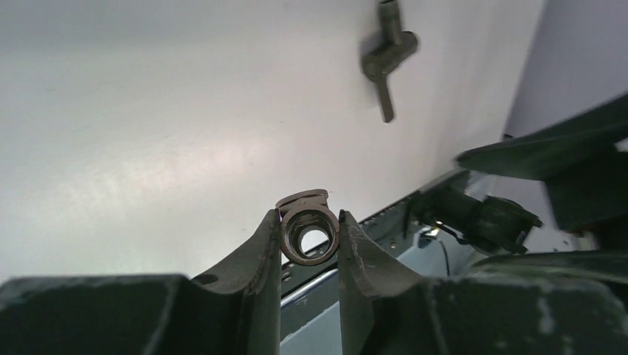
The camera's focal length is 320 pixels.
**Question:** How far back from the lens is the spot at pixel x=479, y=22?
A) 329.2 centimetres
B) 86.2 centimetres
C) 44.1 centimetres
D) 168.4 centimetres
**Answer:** C) 44.1 centimetres

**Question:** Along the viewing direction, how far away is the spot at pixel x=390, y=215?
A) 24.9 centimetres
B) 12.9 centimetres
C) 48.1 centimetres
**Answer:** C) 48.1 centimetres

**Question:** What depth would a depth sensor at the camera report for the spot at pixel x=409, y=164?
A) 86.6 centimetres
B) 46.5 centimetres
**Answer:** B) 46.5 centimetres

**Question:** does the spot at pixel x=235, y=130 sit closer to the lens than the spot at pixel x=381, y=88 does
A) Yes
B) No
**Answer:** A) Yes

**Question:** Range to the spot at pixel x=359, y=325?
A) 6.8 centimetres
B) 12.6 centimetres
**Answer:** A) 6.8 centimetres

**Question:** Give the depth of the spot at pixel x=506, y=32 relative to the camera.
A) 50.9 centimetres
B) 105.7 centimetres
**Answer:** A) 50.9 centimetres

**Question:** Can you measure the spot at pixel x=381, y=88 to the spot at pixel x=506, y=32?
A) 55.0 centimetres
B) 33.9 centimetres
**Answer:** B) 33.9 centimetres

